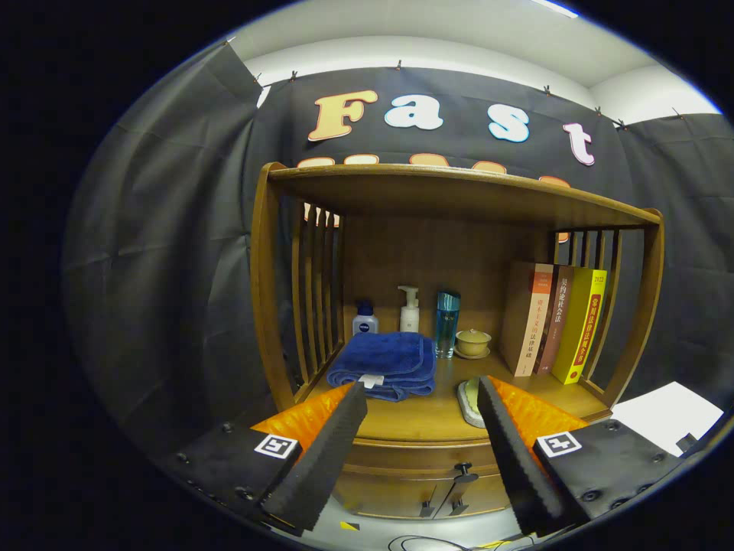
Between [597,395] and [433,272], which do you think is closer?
[597,395]

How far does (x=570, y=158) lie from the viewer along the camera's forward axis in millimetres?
786

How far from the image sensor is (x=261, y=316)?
28.3cm

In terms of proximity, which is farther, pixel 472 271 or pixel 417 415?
pixel 472 271

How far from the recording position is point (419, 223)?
593 millimetres

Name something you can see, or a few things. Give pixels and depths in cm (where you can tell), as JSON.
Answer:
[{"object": "small lidded cup", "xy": [472, 342], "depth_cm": 50.5}, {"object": "shelf board", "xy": [458, 191], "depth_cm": 30.3}, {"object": "drawer", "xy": [404, 458], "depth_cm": 25.8}, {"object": "teal glass", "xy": [448, 322]}, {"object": "white sheet", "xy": [667, 417]}, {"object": "folded blue towel", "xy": [384, 363], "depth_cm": 41.8}]

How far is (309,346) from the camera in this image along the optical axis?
0.426 metres

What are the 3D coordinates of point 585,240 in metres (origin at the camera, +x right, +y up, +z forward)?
(0.458, 0.095, 0.380)

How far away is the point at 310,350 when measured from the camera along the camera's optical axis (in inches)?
16.86

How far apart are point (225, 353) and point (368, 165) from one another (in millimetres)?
934

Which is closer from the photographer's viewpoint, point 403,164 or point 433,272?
point 403,164

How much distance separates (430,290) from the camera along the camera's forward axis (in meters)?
0.602

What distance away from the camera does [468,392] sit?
34.6 cm

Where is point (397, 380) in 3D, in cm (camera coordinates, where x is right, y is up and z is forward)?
(4.5, -20.3, 38.6)

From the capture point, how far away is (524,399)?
0.089 m

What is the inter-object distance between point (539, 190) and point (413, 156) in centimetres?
83.2

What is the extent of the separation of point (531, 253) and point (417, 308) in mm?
349

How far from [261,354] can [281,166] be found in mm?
276
